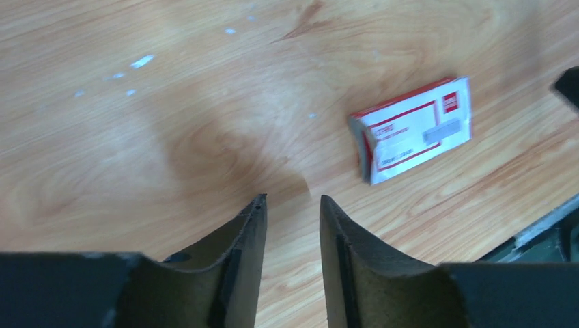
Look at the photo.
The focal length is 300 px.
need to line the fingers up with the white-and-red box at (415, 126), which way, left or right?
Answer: right
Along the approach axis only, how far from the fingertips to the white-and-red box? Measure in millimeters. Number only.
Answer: 36
